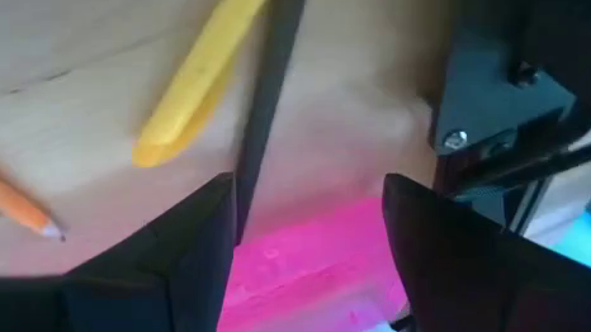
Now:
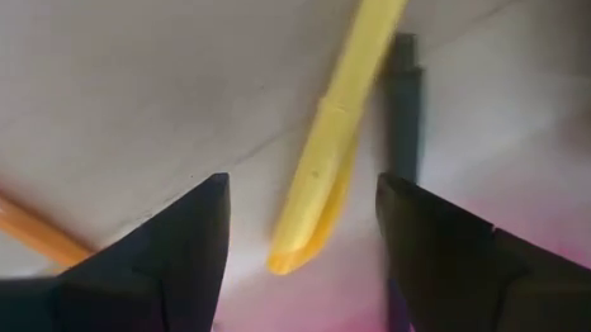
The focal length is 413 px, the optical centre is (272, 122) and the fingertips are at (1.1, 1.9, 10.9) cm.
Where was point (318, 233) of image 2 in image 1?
[188, 131]
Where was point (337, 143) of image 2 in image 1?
[226, 46]
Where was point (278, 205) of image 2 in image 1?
[152, 101]
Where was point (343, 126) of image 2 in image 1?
[233, 32]
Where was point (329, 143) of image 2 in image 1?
[218, 45]
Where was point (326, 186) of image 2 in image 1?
[207, 84]
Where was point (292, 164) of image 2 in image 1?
[174, 61]
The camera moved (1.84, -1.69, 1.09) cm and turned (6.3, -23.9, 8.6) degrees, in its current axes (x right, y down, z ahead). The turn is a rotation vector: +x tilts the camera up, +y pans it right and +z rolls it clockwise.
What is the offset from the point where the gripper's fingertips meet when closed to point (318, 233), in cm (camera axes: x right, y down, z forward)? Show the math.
In image 1: (188, 131)
Lens distortion: small
With the camera's turn undone = (188, 131) rotated by (-6.3, 23.9, -8.6) degrees = (368, 177)
Disparity in y = 177 - 233 = -56 px
Pixels from centre = 177 - 122 = 55 px
Depth = (focal length · move down - pixels from centre · move ahead) / disparity = (413 · (-1.69) - 55 · 1.09) / (-56) = (-697.97 - 59.95) / (-56) = -757.92 / (-56) = 13.5 cm
Right of the camera = (x - centre x) · depth / focal length = (318 - 272) · 13.5 / 413 = 1.5 cm
Down from the camera = (y - centre y) · depth / focal length = (233 - 122) · 13.5 / 413 = 3.6 cm
Offset = (right, down, depth) - fingertips = (1.5, 3.6, 13.5) - (1.1, 1.9, 10.9) = (0.4, 1.7, 2.6) cm
Between the fingers? no
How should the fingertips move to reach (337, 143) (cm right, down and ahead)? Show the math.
In image 1: (226, 46)
Lens distortion: small
With the camera's turn undone = (226, 46) rotated by (-6.3, 23.9, -8.6) degrees = (394, 85)
Disparity in y = 85 - 143 = -58 px
Pixels from centre = 85 - 122 = -37 px
Depth = (focal length · move down - pixels from centre · move ahead) / disparity = (413 · (-1.69) - (-37) · 1.09) / (-58) = (-697.97 - (-40.33)) / (-58) = -657.64 / (-58) = 11.3 cm
Right of the camera = (x - centre x) · depth / focal length = (337 - 272) · 11.3 / 413 = 1.8 cm
Down from the camera = (y - centre y) · depth / focal length = (143 - 122) · 11.3 / 413 = 0.6 cm
Offset = (right, down, depth) - fingertips = (1.8, 0.6, 11.3) - (1.1, 1.9, 10.9) = (0.7, -1.3, 0.4) cm
Between the fingers? maybe
